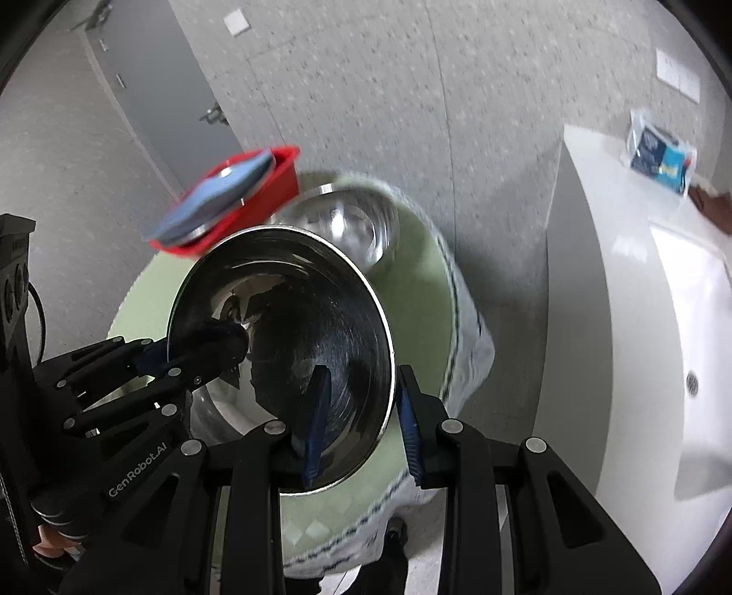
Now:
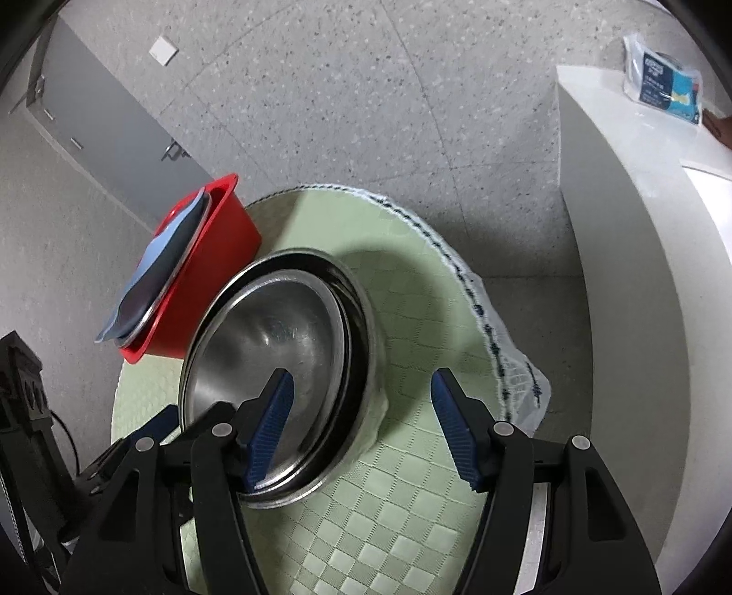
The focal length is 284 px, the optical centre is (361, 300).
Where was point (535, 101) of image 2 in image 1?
[540, 151]
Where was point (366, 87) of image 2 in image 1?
[401, 107]
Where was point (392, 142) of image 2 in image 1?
[410, 158]
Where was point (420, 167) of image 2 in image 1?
[428, 185]
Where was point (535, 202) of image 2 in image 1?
[521, 238]
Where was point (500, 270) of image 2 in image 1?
[478, 294]
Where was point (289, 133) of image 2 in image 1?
[324, 128]
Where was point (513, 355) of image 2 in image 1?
[463, 296]
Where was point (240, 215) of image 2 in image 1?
[293, 180]
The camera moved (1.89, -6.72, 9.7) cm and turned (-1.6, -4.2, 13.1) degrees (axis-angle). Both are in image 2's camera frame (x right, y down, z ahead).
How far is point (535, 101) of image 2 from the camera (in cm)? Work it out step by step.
Match in image 1: (540, 151)
Lens distortion: too large to triangulate
Depth by eye ≈ 43.9 cm
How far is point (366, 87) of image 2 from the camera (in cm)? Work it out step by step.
Match in image 1: (401, 107)
Lens distortion: too large to triangulate
Depth by eye ≈ 54.2 cm
